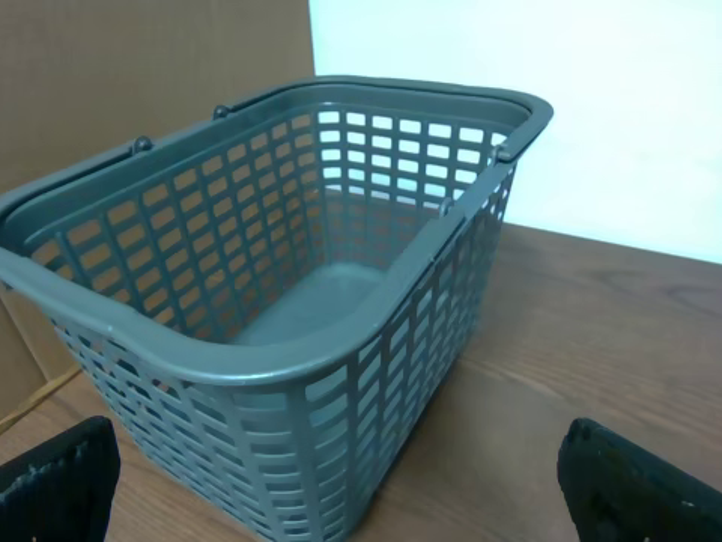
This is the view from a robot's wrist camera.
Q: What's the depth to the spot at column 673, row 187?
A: Approximately 69.0 centimeters
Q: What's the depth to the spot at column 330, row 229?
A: Approximately 67.3 centimeters
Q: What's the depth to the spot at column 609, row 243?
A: Approximately 77.0 centimeters
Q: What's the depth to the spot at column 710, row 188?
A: Approximately 67.1 centimeters
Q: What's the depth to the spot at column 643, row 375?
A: Approximately 54.7 centimeters
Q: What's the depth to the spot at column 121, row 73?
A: Approximately 51.5 centimeters
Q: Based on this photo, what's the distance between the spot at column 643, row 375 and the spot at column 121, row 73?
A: Approximately 65.8 centimeters
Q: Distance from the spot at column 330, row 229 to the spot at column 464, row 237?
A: Approximately 33.8 centimeters
